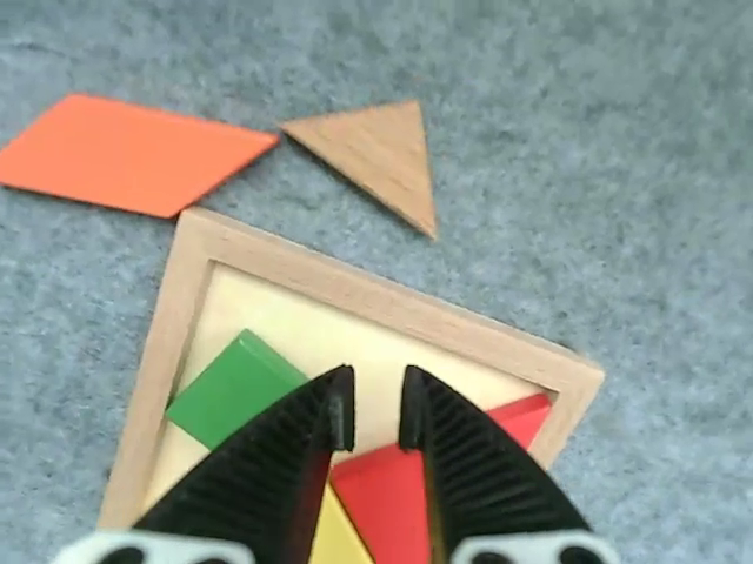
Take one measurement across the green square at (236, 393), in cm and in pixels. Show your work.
Real size ≈ 3.5 cm
Edges: (193, 437), (277, 353)
Apparent size = √((277 - 193)² + (437 - 353)²) = 119 px
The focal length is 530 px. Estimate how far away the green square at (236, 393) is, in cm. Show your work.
Distance = focal length · real size / apparent size = 530 · 3.5 / 119 = 15.6 cm
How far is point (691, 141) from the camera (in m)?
0.135
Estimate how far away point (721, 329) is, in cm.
15.1
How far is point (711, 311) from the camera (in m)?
0.150
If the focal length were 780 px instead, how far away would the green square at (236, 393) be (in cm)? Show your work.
Distance = focal length · real size / apparent size = 780 · 3.5 / 119 = 22.9 cm
